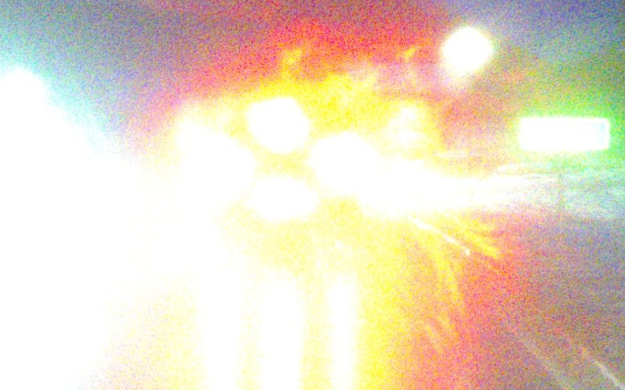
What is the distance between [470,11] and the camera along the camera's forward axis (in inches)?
1570

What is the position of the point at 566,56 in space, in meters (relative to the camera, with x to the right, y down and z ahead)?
(3.08, -1.66, 31.93)

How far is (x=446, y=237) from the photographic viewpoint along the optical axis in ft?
105

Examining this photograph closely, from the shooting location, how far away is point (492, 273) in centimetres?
3200

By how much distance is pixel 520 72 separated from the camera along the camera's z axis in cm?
3986

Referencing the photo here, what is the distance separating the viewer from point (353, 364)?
95.7 feet

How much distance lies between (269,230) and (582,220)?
4.64 meters

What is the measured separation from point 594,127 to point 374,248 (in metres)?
4.12

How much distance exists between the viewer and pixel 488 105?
3991cm

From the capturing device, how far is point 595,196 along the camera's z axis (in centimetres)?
3191

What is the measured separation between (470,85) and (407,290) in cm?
853

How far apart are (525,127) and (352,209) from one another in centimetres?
366

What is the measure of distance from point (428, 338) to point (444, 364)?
1.20 ft

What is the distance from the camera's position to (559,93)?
32.0m

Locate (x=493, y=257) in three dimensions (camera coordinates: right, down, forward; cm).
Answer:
(219, 74, 3197)

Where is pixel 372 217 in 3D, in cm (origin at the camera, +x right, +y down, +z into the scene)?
(66, 25, 2932)

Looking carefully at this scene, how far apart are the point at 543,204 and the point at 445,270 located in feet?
4.72

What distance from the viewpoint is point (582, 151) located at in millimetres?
31932
